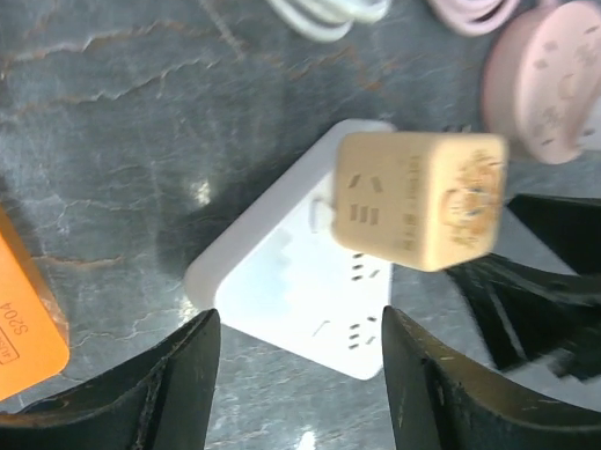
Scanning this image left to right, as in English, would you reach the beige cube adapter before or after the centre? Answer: after
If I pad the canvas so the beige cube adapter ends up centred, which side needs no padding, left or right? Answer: left
